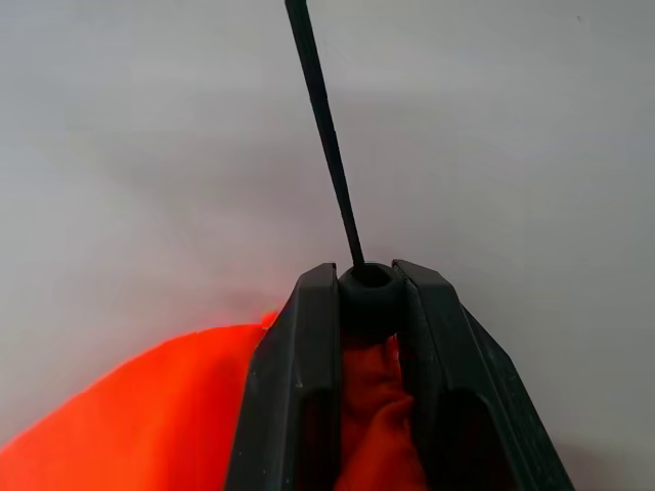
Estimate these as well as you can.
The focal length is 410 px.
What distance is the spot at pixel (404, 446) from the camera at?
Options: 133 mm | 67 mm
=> 67 mm
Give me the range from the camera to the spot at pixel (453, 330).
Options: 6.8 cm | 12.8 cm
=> 6.8 cm
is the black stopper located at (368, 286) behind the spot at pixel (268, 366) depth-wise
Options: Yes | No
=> Yes
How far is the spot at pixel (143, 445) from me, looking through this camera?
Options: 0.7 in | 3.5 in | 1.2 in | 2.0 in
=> 3.5 in
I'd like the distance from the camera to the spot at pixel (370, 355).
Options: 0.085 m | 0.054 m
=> 0.085 m
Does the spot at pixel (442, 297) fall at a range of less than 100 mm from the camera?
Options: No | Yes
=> Yes
